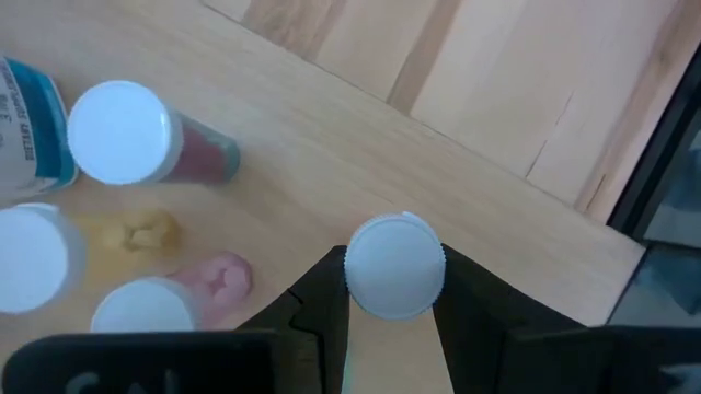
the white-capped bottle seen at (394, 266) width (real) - 2.5 cm
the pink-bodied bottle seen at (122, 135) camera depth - 8.6 cm
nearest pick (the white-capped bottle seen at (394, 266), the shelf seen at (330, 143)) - The white-capped bottle
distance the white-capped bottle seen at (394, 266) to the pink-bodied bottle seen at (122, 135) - 7.5 cm
